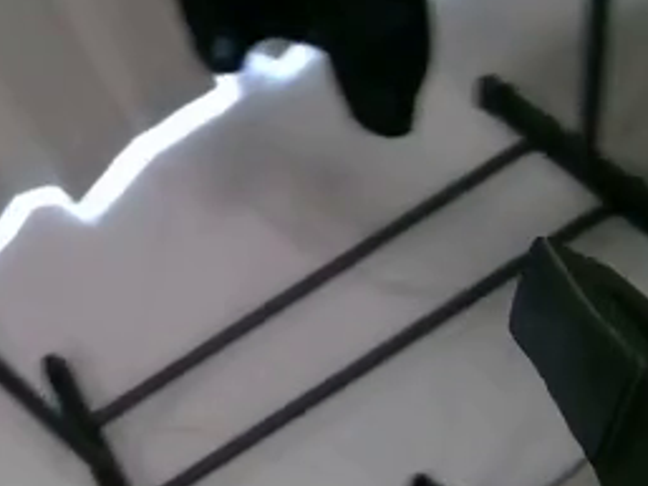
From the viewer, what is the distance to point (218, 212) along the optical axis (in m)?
1.189

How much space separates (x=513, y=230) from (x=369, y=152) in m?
0.231

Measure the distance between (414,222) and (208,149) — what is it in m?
0.332

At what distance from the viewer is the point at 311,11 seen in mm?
706

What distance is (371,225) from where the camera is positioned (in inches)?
45.09

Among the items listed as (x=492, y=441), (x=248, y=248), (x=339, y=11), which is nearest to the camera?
(x=339, y=11)

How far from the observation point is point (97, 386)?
41.61 inches

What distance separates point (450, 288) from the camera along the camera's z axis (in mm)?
1079

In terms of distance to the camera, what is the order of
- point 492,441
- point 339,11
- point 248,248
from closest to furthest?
point 339,11 < point 492,441 < point 248,248

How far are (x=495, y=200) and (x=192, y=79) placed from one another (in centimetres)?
47.3

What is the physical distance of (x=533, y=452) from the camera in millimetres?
942

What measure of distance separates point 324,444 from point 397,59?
46.5 centimetres

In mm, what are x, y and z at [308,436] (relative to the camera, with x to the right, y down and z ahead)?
(-21, 229, 981)

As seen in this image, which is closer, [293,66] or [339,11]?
[339,11]

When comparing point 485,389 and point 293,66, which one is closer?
point 485,389

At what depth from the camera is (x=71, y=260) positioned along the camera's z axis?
117.6 centimetres

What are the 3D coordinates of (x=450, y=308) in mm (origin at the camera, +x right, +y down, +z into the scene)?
(146, 81, 1062)

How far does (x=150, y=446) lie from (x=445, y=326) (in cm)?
39.0

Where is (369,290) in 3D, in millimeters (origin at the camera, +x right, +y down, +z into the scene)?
(51, 62, 1092)

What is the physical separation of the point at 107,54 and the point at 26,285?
0.358m

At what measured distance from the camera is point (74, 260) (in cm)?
117.5

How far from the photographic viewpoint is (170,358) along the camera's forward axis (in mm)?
1066
